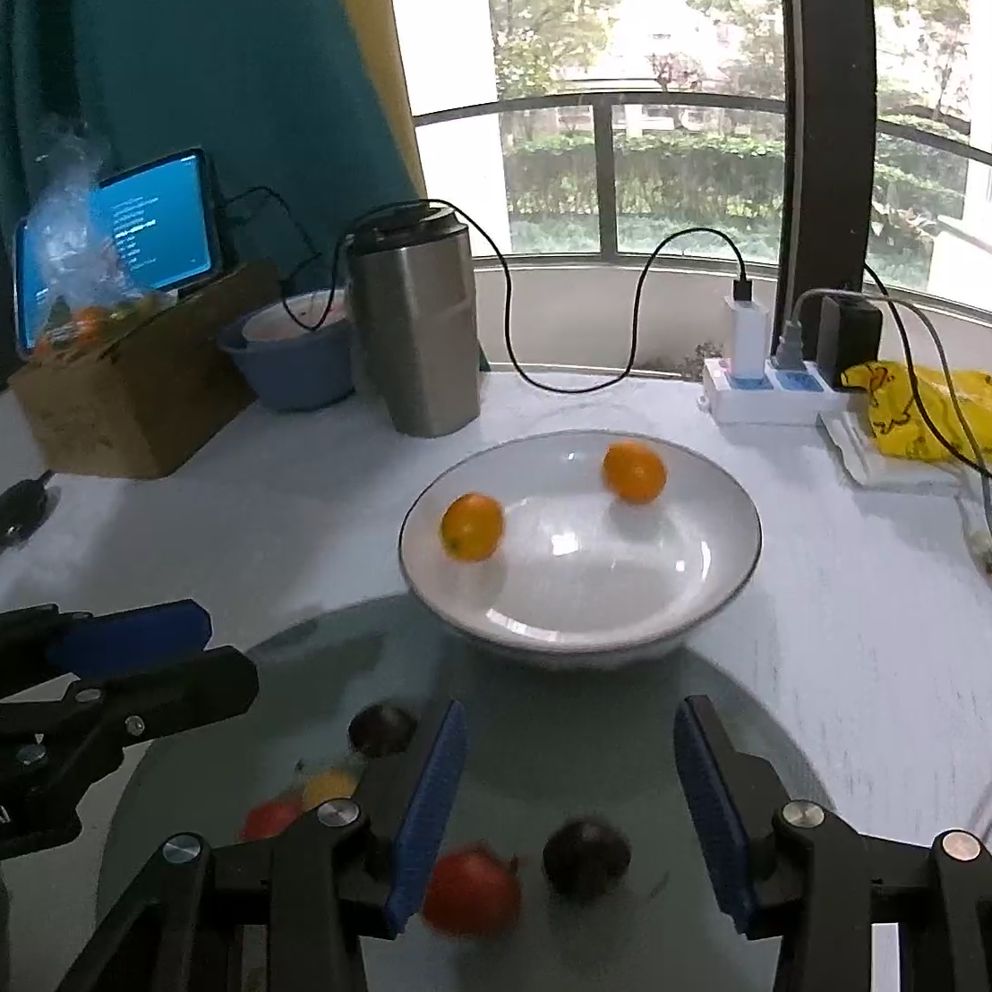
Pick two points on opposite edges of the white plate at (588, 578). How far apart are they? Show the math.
Real size ≈ 17.2 cm
Edges: (399, 548), (760, 548)
Apparent size = 760 − 399 = 361 px
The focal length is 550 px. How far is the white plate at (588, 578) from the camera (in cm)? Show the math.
Depth = focal length × real size / apparent size = 550 × 17.2 / 361 = 26.2 cm
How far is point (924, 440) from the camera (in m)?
0.293
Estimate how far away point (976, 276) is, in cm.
143.9
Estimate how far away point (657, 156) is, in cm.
144.7
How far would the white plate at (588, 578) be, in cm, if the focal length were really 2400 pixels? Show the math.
Depth = focal length × real size / apparent size = 2400 × 17.2 / 361 = 114.3 cm
